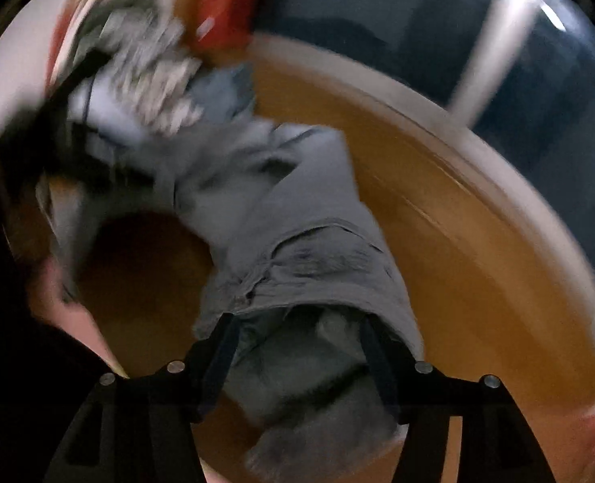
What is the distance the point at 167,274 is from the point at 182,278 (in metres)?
0.018

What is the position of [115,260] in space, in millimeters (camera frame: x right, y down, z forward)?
(-213, 21, 233)

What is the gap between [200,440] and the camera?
0.509ft

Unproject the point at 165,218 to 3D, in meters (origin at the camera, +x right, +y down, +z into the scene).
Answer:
(-0.165, -0.029, 0.277)

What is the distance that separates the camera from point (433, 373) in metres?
0.070

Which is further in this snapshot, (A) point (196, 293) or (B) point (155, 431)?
(A) point (196, 293)

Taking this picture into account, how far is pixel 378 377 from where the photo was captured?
8.3 centimetres

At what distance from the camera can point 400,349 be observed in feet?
0.282

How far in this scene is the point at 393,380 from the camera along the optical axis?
0.071 metres

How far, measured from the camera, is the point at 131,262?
0.237 metres

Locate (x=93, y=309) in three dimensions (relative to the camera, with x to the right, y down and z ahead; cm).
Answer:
(-22.3, 7.2, 19.5)

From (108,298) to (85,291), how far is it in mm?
37

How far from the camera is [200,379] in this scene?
68mm

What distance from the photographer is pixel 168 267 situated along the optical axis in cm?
24.5

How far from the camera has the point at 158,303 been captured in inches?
8.73

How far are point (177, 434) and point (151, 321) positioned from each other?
0.203 m

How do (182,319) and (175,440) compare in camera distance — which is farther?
(182,319)

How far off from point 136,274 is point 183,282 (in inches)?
2.32

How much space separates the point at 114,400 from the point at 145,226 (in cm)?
26.2

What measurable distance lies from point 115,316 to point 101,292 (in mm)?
35

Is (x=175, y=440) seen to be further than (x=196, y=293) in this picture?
No
